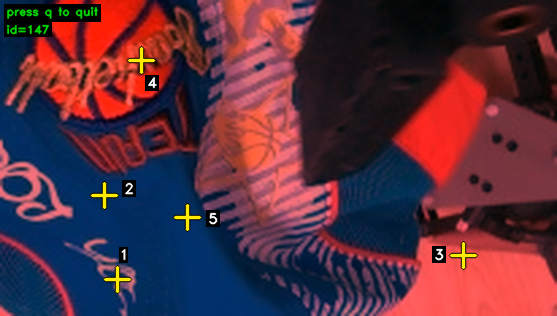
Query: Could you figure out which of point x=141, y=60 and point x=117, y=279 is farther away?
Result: point x=117, y=279
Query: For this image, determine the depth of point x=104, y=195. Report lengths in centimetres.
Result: 13.1
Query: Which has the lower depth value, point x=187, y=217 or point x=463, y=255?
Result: point x=187, y=217
